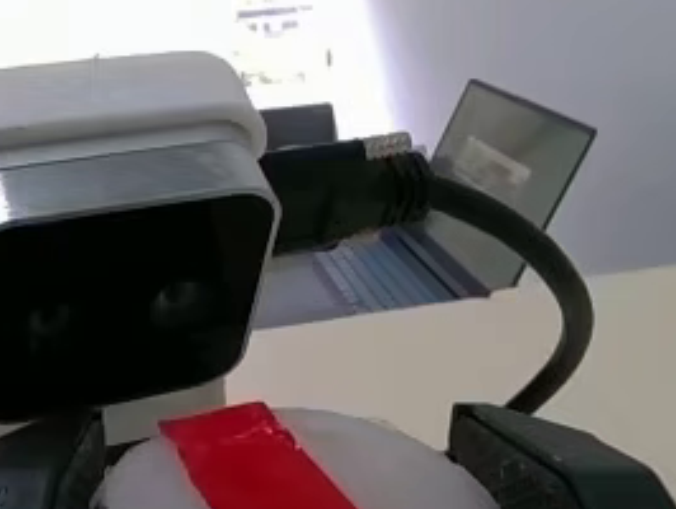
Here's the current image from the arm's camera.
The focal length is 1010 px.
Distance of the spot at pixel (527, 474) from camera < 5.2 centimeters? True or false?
False
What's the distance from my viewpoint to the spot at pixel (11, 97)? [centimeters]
Approximately 12.1 centimeters
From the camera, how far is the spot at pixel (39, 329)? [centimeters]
Approximately 12.1 centimeters
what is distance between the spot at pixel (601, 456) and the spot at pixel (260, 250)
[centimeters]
Approximately 5.8 centimeters
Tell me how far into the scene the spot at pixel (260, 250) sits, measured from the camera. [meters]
Approximately 0.130 meters
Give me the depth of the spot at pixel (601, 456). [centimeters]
Approximately 8.4 centimeters
